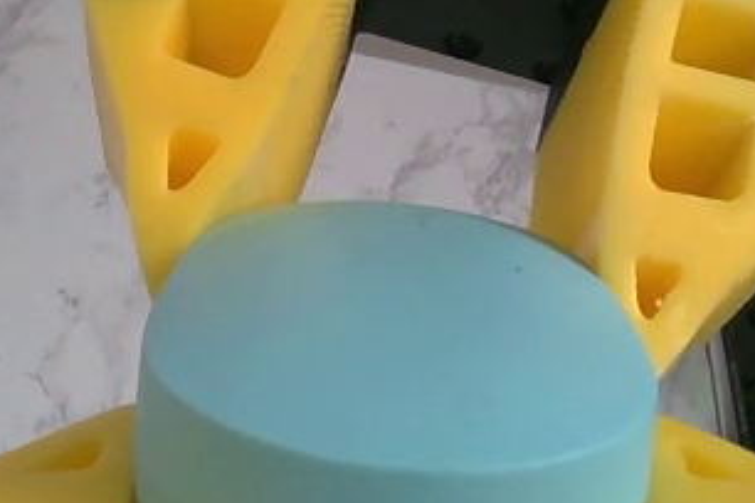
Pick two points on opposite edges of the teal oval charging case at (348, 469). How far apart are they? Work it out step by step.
True size: about 3.6 cm
Edges: (136, 451), (645, 495)
Size in pixels = sqrt((645 - 136)^2 + (495 - 451)^2) = 511 px
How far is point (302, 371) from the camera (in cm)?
6.6
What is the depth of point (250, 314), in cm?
7.2
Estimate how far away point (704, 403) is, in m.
0.528
